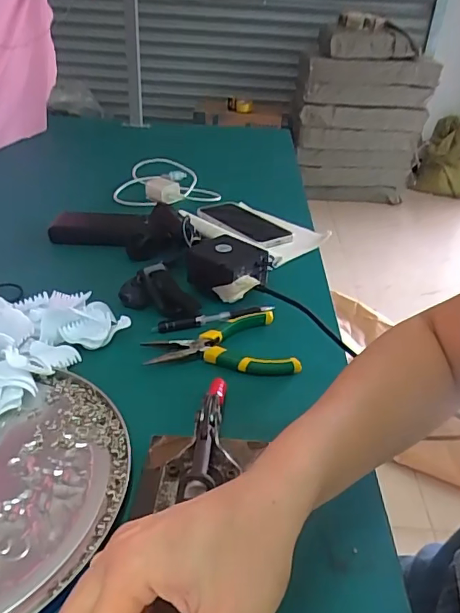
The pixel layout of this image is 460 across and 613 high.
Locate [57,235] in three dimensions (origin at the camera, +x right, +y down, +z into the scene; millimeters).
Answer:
(-250, -102, 707)

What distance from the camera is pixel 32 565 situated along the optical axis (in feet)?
0.99

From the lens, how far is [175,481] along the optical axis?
33.2 cm

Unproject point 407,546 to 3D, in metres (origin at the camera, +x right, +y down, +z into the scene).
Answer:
(0.418, 0.566, 1.130)

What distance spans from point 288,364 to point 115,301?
0.23 metres

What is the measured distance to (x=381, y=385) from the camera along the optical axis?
31.6cm

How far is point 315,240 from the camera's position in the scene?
0.77m

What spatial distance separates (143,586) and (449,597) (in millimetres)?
277

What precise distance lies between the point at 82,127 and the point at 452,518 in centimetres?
138.0

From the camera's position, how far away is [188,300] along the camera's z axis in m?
0.56

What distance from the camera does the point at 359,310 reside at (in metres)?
1.60

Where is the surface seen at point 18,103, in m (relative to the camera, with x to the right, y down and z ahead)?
(-0.482, -0.463, 1.123)

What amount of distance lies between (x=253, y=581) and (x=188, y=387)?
0.28m

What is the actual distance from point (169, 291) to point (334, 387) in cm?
28.5

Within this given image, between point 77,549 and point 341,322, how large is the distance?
4.378ft

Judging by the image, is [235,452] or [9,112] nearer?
[235,452]

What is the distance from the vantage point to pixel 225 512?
0.21 meters

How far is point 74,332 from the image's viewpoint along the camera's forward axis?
514mm

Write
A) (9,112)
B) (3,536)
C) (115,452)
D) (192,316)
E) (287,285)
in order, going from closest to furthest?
(3,536)
(115,452)
(192,316)
(287,285)
(9,112)

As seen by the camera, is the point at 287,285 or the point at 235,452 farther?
the point at 287,285

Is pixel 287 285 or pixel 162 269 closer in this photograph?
pixel 162 269

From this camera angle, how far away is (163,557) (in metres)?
0.20

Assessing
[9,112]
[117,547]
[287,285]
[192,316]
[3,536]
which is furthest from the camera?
[9,112]
